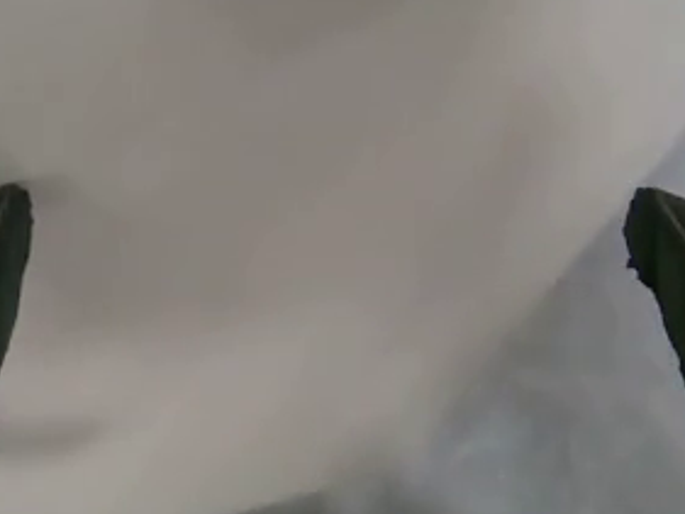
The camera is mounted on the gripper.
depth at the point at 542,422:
0.63 m.
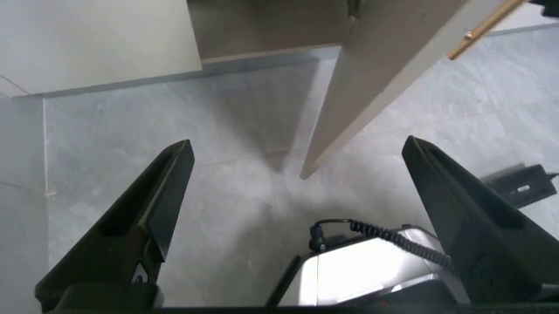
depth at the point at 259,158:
0.76 m.
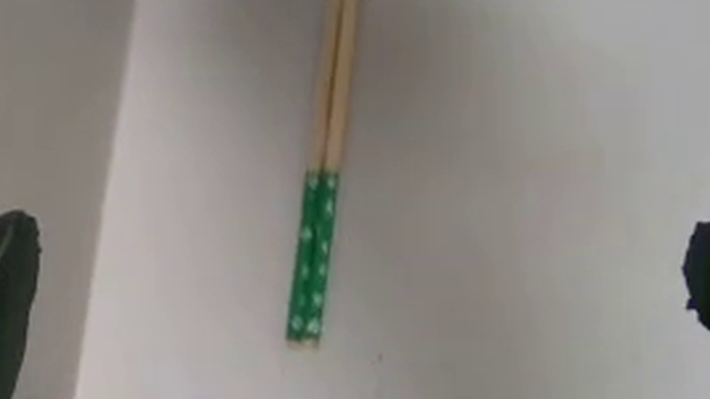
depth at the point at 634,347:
0.34 m.
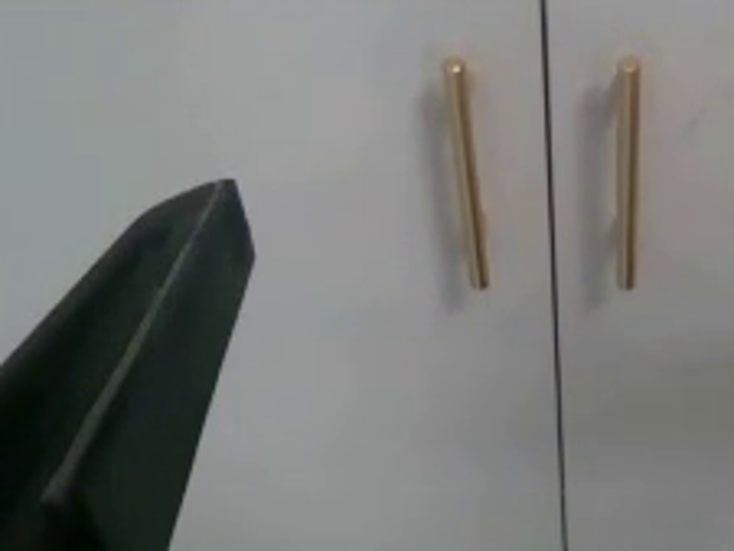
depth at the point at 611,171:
0.51 m.
